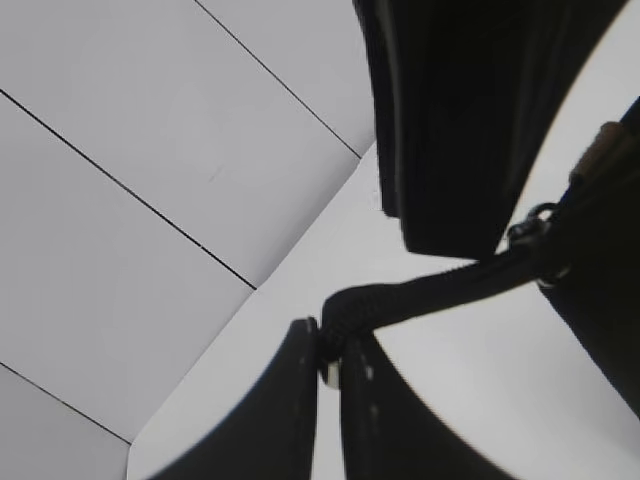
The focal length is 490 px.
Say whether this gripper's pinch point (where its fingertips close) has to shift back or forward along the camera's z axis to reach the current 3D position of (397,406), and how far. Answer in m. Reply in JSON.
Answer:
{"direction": "back", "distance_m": 0.040}

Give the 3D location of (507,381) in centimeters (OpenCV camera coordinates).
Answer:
(13.0, 10.9, 34.6)

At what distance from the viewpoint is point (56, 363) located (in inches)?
28.99

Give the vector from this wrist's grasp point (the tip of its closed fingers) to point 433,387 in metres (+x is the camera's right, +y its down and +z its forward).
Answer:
(0.088, 0.098, 0.279)

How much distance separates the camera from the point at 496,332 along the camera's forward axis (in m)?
0.385

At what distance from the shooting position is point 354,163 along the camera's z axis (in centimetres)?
83.5

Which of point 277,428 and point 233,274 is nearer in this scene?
point 277,428

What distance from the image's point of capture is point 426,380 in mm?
411

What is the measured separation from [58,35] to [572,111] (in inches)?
25.06

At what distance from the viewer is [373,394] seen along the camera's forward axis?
0.084m

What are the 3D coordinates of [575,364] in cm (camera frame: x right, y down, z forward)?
(16.2, 8.9, 31.8)

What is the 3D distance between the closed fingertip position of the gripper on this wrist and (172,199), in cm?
66.3

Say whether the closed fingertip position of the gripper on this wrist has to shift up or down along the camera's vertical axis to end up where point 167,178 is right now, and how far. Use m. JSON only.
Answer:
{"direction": "up", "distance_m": 0.103}

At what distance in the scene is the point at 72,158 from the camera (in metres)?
0.691

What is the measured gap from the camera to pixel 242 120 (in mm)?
753

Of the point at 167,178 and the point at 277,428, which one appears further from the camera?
the point at 167,178

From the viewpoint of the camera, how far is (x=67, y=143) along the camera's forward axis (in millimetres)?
687

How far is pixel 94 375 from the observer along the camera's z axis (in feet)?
2.478

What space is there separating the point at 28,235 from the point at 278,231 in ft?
1.170

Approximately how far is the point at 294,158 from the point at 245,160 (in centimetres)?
7.9

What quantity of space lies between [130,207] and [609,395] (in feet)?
2.101

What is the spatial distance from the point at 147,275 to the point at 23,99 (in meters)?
0.291

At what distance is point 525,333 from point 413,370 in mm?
109

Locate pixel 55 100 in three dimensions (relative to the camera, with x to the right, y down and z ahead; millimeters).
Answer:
(-360, -169, 668)
